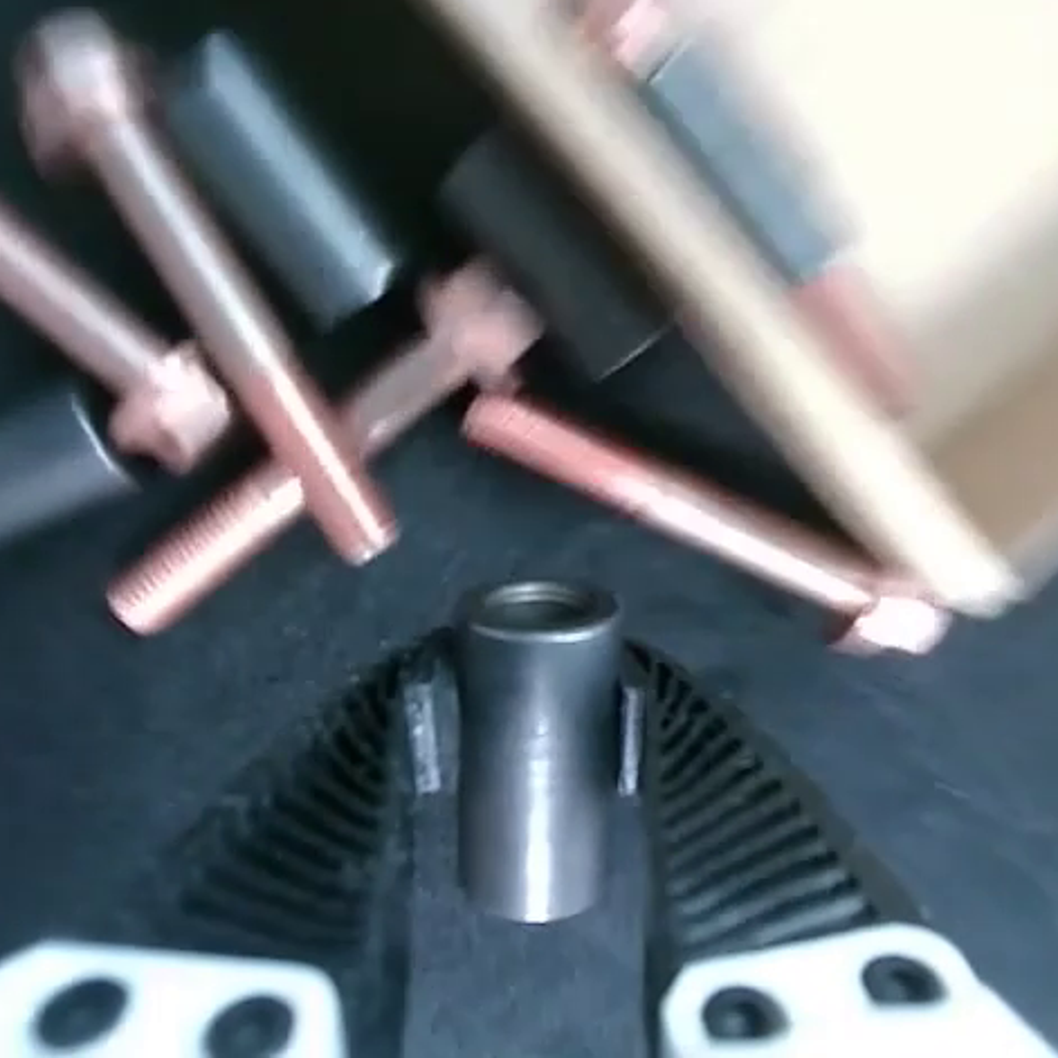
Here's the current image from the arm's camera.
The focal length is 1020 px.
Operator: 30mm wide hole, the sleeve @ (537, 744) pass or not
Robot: yep
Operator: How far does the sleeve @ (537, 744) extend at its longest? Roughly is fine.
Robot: approximately 41mm
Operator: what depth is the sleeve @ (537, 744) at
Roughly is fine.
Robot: approximately 119mm
